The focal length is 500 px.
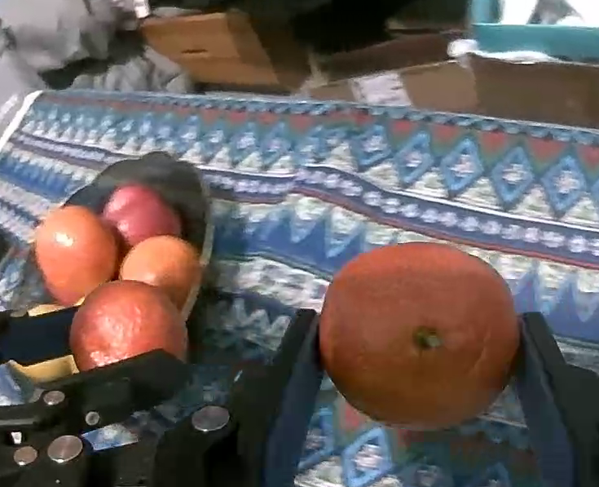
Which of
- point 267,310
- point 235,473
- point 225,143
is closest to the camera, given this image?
point 235,473

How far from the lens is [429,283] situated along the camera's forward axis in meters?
0.104

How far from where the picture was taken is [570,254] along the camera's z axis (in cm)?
28.7

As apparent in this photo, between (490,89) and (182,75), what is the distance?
767mm

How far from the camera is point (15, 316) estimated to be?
18.0 centimetres

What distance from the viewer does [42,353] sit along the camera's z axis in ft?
0.606

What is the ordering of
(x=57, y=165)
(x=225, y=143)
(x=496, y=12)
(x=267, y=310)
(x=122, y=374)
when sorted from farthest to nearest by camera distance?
(x=57, y=165)
(x=496, y=12)
(x=225, y=143)
(x=267, y=310)
(x=122, y=374)

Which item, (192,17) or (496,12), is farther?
(192,17)

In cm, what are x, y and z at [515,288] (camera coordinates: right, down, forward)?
(13.4, 3.0, 29.3)

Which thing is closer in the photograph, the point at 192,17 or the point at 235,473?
the point at 235,473

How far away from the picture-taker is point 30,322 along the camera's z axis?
18.1cm

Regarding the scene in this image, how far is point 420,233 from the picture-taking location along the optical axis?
33.2 cm

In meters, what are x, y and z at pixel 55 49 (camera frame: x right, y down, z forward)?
(-0.496, -0.354, 0.851)

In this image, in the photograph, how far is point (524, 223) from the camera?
30.8cm

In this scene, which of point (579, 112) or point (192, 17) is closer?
point (579, 112)

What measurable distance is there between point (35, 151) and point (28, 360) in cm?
52.8

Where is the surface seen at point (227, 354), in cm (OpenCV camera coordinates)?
(-4.8, 7.1, 32.0)

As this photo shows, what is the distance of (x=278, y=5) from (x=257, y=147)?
298mm

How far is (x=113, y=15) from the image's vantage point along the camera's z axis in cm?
91.5

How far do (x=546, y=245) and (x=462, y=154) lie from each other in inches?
3.54

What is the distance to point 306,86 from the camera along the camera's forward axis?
1.014 metres

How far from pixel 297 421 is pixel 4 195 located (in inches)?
25.30

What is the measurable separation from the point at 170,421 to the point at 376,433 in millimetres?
146
